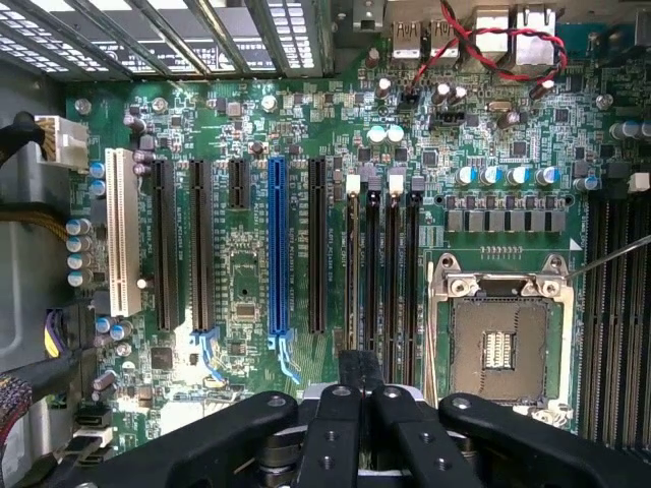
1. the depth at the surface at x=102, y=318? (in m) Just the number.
0.211
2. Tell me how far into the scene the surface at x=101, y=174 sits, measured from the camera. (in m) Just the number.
0.204
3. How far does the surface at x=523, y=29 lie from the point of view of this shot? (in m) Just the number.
0.167
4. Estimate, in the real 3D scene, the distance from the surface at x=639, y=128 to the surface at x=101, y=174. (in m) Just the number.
0.272
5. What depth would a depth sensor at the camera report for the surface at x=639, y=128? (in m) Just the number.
0.197
